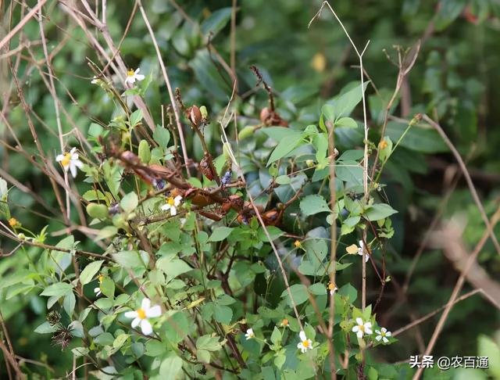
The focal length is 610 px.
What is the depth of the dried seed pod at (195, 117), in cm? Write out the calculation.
Edge pixels: (191, 106), (198, 127)
Actual size ≈ 3.1 cm
Size in pixels = √((198 - 191)² + (127 - 106)²) = 22 px
Depth = focal length × actual size / size in pixels = 610 × 3.1 / 22 = 86.0 cm
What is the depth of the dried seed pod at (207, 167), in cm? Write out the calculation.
Edge pixels: (206, 154), (210, 180)
Actual size ≈ 3.7 cm
Size in pixels = √((210 - 206)² + (180 - 154)²) = 26 px
Depth = focal length × actual size / size in pixels = 610 × 3.7 / 26 = 86.8 cm
